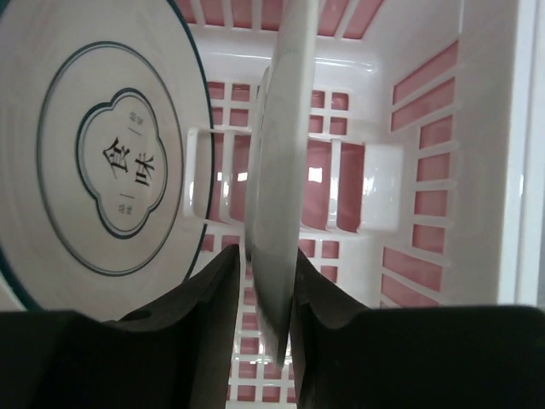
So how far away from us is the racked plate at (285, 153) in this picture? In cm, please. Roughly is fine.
10 cm
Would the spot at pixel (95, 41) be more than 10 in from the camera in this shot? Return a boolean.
false
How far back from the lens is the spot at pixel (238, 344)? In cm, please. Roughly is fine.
26 cm
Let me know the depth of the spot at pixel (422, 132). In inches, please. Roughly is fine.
8 in
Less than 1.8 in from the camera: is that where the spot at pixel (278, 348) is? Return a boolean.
false
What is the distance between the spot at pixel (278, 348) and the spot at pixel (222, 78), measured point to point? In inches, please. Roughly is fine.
9 in
